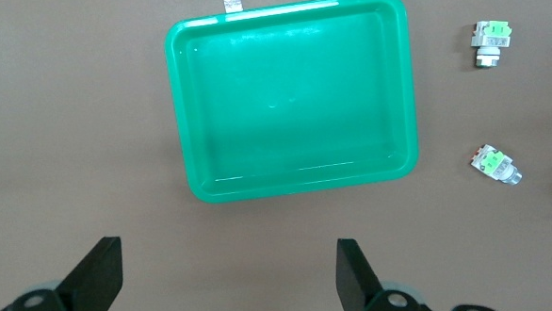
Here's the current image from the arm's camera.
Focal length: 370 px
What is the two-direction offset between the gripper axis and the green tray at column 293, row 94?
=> 68 mm to the right and 50 mm up
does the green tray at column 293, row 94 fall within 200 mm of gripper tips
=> no
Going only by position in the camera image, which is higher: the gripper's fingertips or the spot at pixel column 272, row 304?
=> the gripper's fingertips
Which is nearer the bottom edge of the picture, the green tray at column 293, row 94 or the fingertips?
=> the fingertips
